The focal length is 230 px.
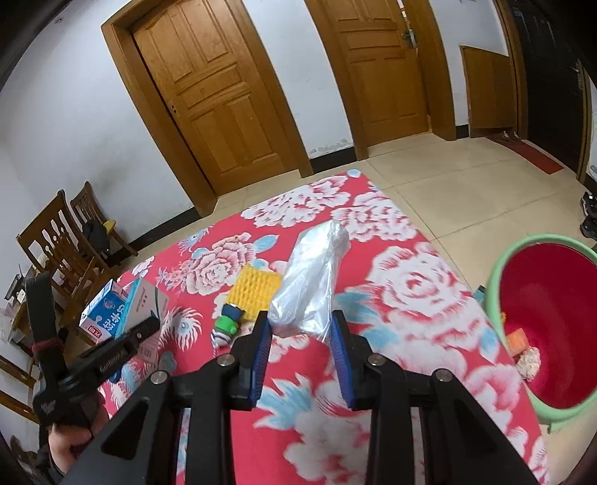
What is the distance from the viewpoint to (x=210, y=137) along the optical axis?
1.557m

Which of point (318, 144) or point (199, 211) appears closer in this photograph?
point (318, 144)

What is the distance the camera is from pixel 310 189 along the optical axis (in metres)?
0.368

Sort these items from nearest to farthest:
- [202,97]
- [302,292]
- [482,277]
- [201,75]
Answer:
[302,292]
[482,277]
[201,75]
[202,97]

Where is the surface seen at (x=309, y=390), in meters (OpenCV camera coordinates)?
(0.008, 0.101, 0.158)

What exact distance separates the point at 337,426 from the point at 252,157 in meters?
1.894

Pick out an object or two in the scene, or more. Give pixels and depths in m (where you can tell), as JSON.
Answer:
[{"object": "green basin", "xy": [500, 267]}, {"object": "clear plastic bag", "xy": [313, 283]}, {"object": "orange scrap", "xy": [516, 341]}, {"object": "pale crumpled wad", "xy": [528, 364]}, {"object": "table", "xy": [417, 291], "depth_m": 0.183}]

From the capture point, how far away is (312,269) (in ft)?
0.423

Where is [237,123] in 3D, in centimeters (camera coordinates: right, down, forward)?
(-47.5, -105.3, 149.9)

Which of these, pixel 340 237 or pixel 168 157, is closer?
pixel 340 237

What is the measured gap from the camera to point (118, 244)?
1.787 m

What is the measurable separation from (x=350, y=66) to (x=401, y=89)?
1.641ft

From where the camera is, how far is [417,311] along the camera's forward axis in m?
0.171

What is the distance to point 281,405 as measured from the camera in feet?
0.508

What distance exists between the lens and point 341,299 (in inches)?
8.15

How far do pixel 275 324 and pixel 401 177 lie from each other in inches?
56.80

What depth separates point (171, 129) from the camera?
1368 mm

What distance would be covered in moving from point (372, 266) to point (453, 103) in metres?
2.025
